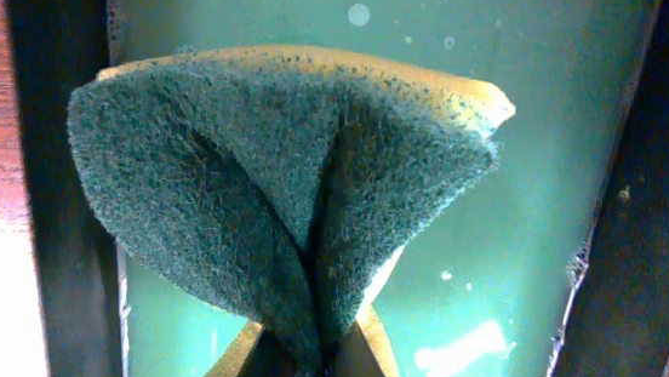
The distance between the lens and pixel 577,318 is 16 centimeters.
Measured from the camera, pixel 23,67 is 8 centimeters away.
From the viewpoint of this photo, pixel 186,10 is 12 centimeters away.
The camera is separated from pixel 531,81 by 14 centimeters.
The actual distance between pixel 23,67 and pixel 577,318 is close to 20 centimeters.
